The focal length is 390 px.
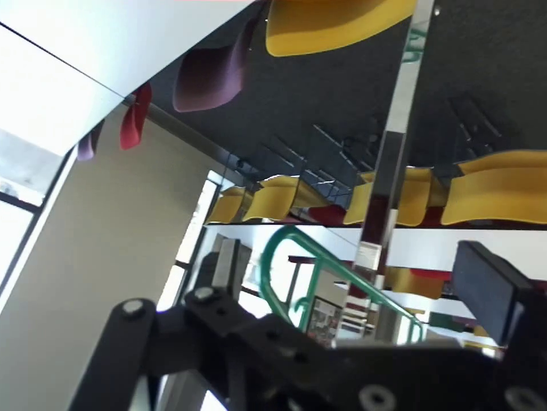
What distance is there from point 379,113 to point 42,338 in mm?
3088

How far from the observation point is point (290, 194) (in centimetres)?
271.5

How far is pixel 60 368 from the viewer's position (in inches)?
125.46

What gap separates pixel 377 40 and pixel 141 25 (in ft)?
3.981

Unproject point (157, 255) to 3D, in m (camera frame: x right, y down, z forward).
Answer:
(-1.099, 0.473, 3.681)

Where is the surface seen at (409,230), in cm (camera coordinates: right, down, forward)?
(72.5, 13.2, 208.3)

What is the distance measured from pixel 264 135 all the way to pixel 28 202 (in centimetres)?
210.5

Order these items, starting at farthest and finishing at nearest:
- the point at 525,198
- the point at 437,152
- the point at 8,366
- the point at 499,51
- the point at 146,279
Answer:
the point at 146,279, the point at 8,366, the point at 437,152, the point at 499,51, the point at 525,198

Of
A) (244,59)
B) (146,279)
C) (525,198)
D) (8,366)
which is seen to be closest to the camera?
(244,59)

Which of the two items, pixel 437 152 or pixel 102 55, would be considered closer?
pixel 102 55

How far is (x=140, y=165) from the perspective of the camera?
11.759 feet

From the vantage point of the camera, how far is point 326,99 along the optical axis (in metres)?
2.495

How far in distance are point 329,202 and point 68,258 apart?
220.5 centimetres

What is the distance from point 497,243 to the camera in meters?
1.865

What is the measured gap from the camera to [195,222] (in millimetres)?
3952

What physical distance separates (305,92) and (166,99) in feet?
4.302

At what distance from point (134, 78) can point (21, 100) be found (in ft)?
3.291

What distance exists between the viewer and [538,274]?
6.745 ft

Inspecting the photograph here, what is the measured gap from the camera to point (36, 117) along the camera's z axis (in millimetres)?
2232

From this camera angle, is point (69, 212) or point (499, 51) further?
point (69, 212)

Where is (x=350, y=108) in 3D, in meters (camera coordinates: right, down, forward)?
(0.493, -0.621, 2.500)

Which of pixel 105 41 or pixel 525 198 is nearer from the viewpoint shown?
pixel 105 41

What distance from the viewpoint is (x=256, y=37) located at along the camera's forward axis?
84.67 inches
